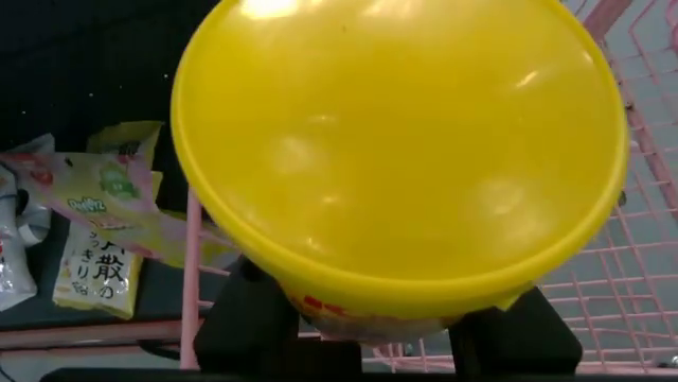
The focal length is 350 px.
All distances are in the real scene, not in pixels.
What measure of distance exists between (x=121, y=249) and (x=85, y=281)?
62 millimetres

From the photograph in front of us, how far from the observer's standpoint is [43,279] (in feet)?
1.670

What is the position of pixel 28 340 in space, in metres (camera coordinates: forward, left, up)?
(0.490, 0.430, -0.205)

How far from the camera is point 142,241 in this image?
37.0cm

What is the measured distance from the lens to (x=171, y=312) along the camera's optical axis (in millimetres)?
440

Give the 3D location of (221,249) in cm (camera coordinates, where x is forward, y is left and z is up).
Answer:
(39.2, 12.9, -6.4)

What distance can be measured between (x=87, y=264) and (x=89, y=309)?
2.32 inches

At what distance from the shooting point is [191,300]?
0.197m

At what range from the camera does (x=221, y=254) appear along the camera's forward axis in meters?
0.399

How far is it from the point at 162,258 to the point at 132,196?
0.474 feet

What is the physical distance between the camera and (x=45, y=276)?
0.511m

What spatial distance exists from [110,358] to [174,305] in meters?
0.146

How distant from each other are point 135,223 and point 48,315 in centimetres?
30.6

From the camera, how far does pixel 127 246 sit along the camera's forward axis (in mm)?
394

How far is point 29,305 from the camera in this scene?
500 millimetres

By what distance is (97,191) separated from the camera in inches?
11.83

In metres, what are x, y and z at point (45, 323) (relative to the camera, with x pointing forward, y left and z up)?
(0.487, 0.405, -0.181)

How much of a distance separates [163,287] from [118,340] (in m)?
0.105
